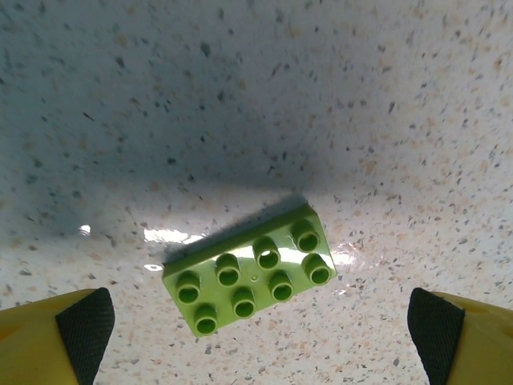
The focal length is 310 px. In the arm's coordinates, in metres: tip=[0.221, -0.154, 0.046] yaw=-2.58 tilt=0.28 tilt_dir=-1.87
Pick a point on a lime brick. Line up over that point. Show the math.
Lime brick: pixel (250, 277)
Spot straight below the gripper: (245, 260)
Offset right in the picture ~ 0.002 m
Offset up in the picture ~ -0.008 m
Picture right, in the arm's axes = (cos(yaw), sin(yaw)) = (cos(-2.58), sin(-2.58)) = (-0.846, -0.533)
Picture up, in the arm's axes = (-sin(yaw), cos(yaw)) = (0.533, -0.846)
Move = offset right * picture right + offset up * picture up = 0.002 * (-0.846, -0.533) + (-0.008) * (0.533, -0.846) = (-0.006, 0.006) m
Target = tip + move = (0.221, -0.154) + (-0.006, 0.006) = (0.215, -0.148) m
Distance to move = sqrt((-0.006)**2 + 0.006**2) = 0.008 m
Lined up already (within 0.02 m)? 0.008 < 0.02, so yes
